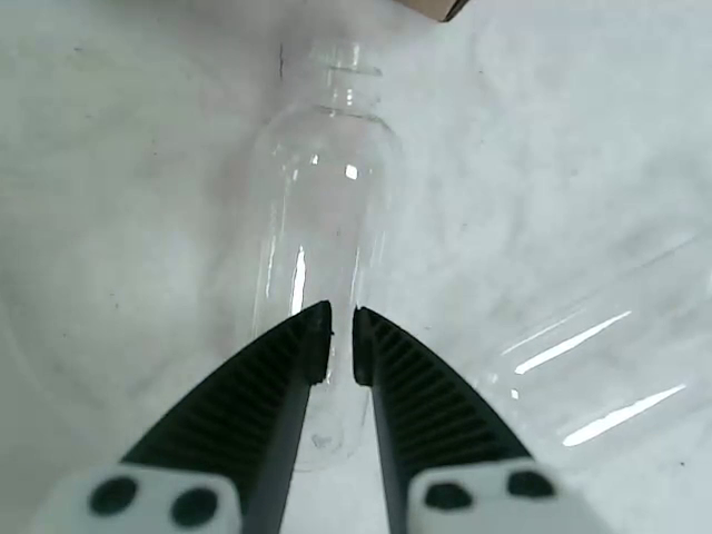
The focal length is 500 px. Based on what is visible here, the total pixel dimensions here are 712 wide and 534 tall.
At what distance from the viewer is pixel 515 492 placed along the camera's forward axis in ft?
0.244

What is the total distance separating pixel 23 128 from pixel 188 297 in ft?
0.233

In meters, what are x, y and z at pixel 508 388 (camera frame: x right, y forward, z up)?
(0.048, 0.170, -0.041)

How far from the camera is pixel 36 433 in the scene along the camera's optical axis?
0.573ft

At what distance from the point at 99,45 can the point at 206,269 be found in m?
0.073

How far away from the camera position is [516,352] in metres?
0.167

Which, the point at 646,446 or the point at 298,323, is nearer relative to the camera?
the point at 298,323

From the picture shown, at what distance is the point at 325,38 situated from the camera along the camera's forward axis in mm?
147

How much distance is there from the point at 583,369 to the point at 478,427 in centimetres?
9.2

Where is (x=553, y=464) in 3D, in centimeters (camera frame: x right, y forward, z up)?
(6.5, 17.6, -6.9)

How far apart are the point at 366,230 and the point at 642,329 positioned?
0.096 m

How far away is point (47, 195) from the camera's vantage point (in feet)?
0.517

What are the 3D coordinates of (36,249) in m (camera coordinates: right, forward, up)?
(-0.106, 0.161, 0.006)

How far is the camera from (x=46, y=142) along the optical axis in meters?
0.154

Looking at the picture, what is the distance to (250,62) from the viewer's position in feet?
0.489

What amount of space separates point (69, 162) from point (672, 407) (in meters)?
0.212

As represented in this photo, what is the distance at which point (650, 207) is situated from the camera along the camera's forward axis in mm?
157

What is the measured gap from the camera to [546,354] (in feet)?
0.549

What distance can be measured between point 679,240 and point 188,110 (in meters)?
0.158
